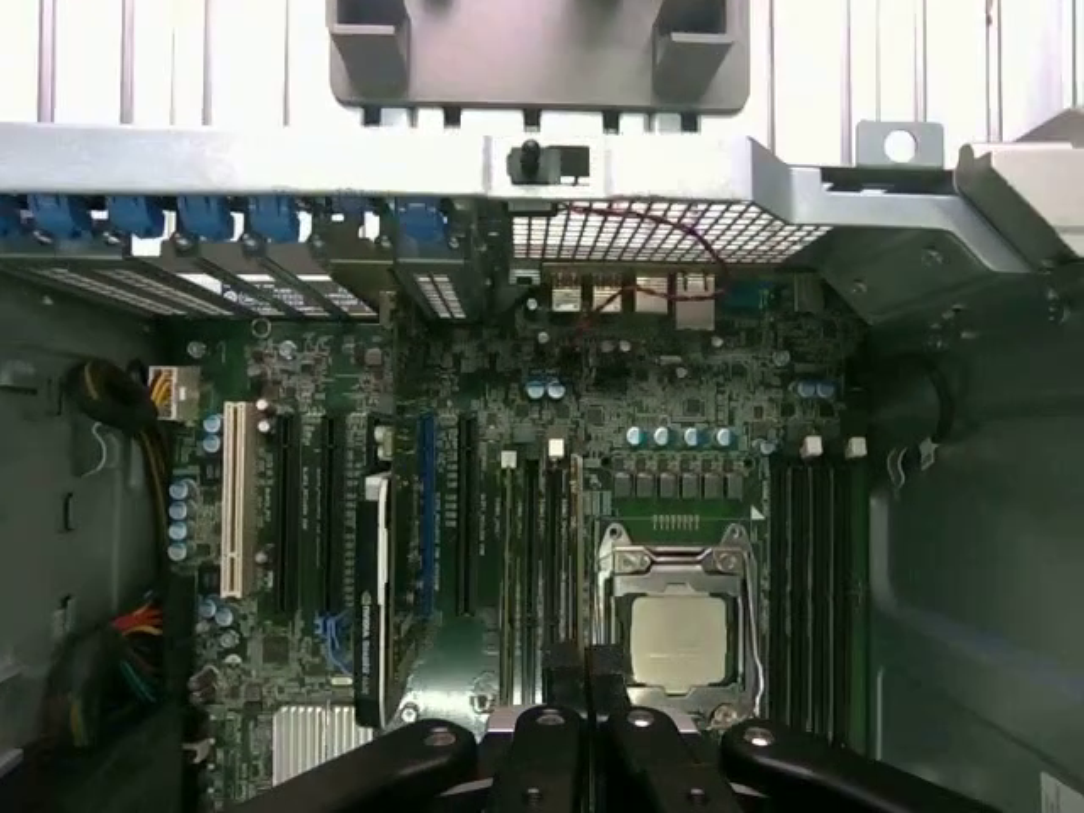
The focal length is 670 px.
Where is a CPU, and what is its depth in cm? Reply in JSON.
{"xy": [678, 641], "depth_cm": 30.2}
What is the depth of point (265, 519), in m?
0.304
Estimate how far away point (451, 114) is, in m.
0.333
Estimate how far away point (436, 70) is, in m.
0.327
